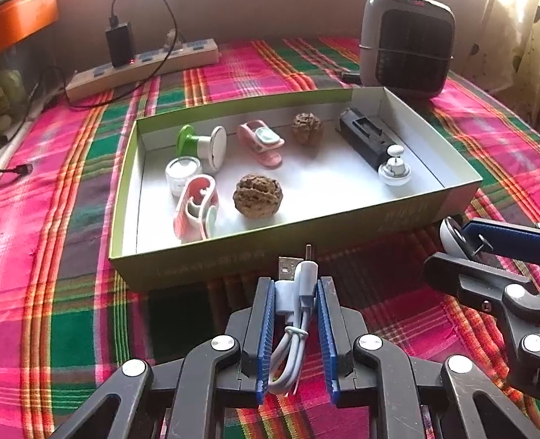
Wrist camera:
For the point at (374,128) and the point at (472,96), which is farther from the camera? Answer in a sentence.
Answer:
Of the two, the point at (374,128) and the point at (472,96), the farther is the point at (472,96).
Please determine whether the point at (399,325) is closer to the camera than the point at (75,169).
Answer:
yep
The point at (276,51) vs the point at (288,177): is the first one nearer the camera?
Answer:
nope
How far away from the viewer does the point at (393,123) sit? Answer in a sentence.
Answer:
The distance from the camera to the point at (393,123) is 10.2 inches.
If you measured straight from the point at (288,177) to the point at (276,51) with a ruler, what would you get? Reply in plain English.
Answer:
Straight-line distance, the point at (288,177) to the point at (276,51): 13.3 inches.
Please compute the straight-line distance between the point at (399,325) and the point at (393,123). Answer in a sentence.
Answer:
As the crow flies, the point at (399,325) to the point at (393,123) is 7.8 inches.
